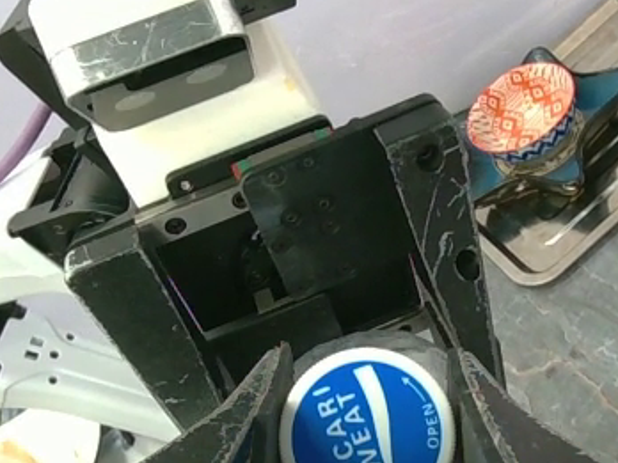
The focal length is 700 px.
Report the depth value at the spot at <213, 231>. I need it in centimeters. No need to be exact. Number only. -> 21
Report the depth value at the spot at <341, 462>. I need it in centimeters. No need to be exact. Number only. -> 12
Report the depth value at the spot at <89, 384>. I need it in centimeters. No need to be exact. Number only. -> 51
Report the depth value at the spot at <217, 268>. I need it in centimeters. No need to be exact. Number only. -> 21
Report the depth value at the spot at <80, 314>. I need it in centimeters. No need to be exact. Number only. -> 53
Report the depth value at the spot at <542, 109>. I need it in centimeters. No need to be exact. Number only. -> 68
